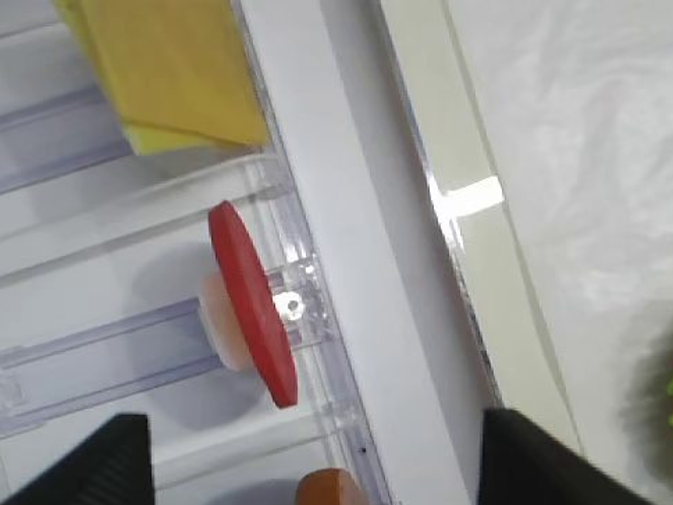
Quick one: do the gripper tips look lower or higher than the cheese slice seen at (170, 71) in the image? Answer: lower
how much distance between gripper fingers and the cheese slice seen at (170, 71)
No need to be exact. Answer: 183 mm
